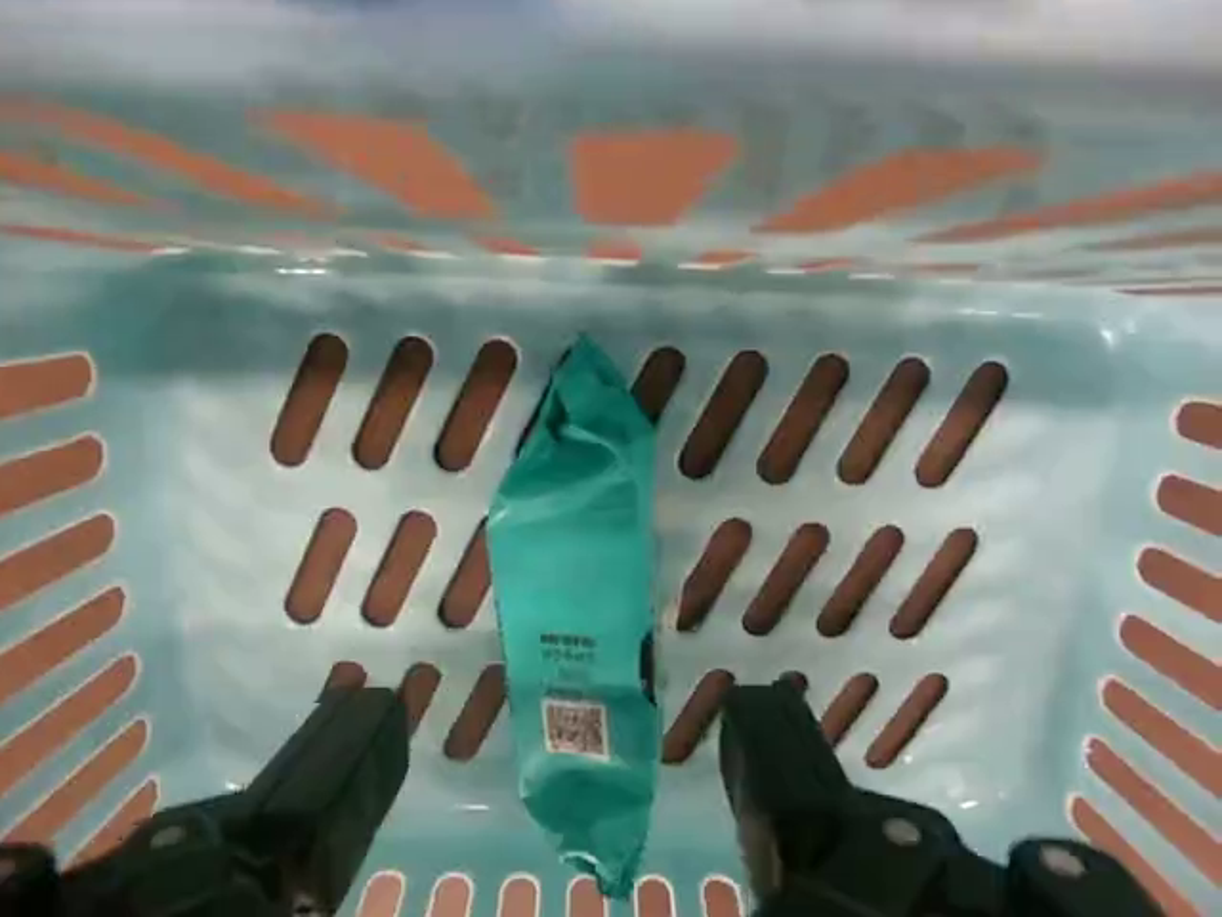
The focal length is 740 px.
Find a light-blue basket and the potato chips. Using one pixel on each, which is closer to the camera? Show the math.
Light-blue basket: pixel (189, 480), depth ≈ 19.8 cm
Potato chips: pixel (573, 614), depth ≈ 16.3 cm
Compare the depths: 16.3 < 19.8
Answer: potato chips
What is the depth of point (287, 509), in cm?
20.2
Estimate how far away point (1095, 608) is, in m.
0.21
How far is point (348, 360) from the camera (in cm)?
19.2
